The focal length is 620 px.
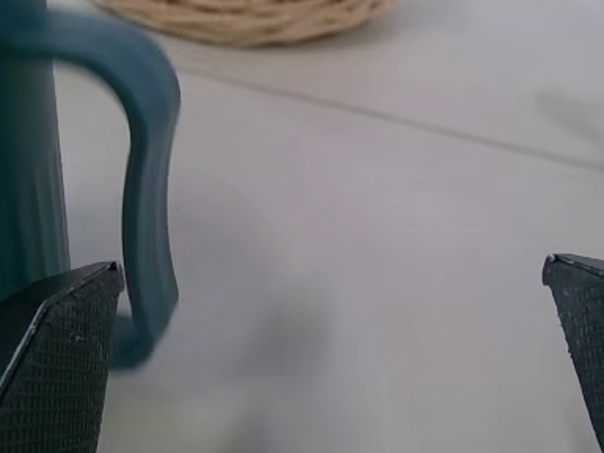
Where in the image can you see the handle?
[152, 174]

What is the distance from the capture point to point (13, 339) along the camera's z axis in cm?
6.7

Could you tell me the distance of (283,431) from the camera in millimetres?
140

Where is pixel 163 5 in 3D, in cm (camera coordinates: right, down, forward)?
(-6.8, -10.9, 30.5)

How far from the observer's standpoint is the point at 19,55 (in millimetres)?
97

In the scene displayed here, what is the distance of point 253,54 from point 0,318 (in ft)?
0.884

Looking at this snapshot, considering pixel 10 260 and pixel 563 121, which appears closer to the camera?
pixel 10 260

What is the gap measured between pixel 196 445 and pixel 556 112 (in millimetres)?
247

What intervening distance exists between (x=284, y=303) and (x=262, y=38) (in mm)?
190

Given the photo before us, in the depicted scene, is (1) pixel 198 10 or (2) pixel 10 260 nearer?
(2) pixel 10 260

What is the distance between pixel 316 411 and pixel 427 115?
17.8cm

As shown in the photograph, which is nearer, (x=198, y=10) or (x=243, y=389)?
(x=243, y=389)

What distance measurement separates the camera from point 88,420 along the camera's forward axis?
7.8cm

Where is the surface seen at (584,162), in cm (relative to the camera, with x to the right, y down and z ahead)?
(12.0, -2.7, 27.0)

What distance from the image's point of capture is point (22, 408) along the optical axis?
0.063 meters

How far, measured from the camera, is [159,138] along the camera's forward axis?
0.371ft

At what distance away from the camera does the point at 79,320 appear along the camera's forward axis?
3.15 inches

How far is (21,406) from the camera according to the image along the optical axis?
6.3 centimetres
